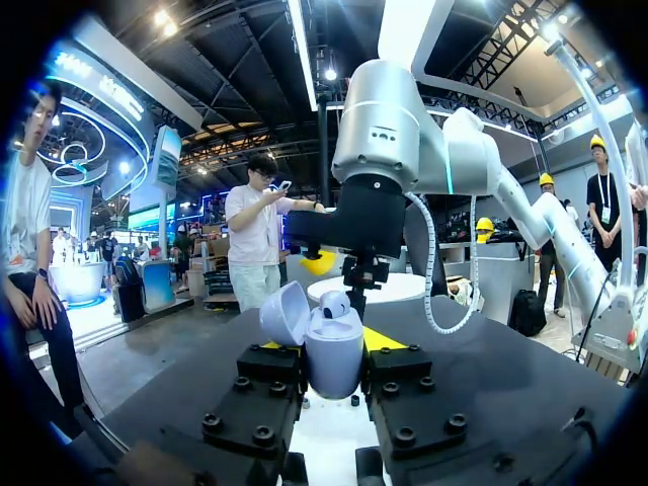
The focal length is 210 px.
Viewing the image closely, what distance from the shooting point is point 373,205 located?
18.5 cm

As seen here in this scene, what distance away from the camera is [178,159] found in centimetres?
266.3

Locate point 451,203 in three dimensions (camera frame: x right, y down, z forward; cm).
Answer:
(328.6, -125.7, 525.1)

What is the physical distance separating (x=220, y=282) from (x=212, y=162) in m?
4.324

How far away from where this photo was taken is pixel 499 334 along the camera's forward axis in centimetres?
30.5

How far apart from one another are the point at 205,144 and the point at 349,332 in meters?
7.204

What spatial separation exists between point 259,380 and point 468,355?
1.148 ft

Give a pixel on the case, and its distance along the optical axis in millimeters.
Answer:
(334, 343), 81 millimeters

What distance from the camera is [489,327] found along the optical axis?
0.350 m

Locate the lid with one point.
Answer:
(285, 311)

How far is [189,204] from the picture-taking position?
545.0cm

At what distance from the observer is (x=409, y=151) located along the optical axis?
0.187m

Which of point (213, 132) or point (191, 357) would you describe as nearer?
point (191, 357)

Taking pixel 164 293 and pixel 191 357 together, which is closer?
pixel 191 357

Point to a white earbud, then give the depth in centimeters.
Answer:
[336, 305], 9.7 centimeters

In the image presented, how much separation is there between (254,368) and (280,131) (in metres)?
6.492

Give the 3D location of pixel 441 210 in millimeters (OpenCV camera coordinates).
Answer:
(3008, -1050, 5338)

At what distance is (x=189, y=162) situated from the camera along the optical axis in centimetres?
510.6

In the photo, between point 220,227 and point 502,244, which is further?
point 220,227

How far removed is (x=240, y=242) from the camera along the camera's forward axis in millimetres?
1233
